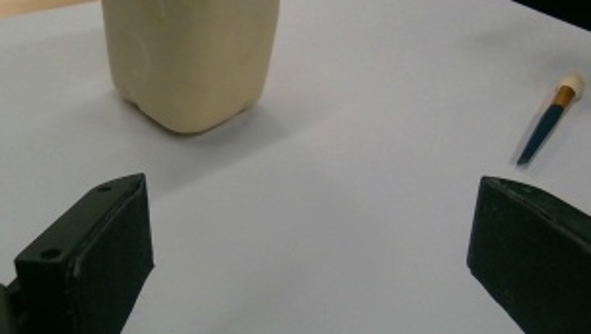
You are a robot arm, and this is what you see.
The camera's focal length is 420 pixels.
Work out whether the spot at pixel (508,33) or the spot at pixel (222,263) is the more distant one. The spot at pixel (508,33)
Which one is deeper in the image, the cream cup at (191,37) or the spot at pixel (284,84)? The spot at pixel (284,84)
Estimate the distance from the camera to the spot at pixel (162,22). 0.213m
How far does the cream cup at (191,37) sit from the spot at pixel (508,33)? 0.430m
